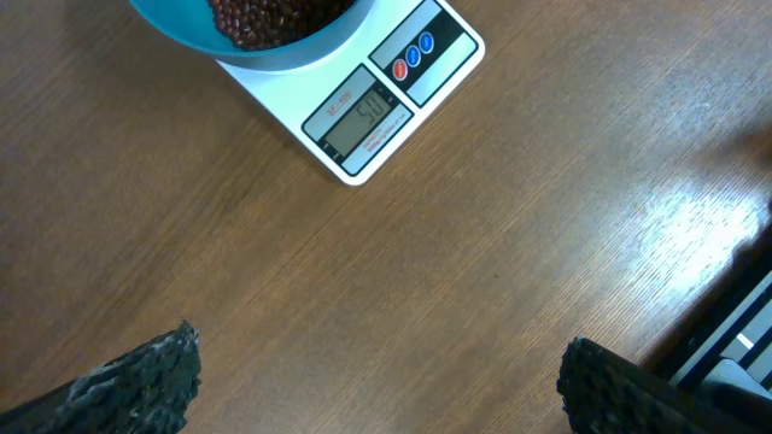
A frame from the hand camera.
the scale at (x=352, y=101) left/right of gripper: left
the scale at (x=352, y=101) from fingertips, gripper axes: left: 2.5 cm, up: 2.1 cm, forward: 23.2 cm
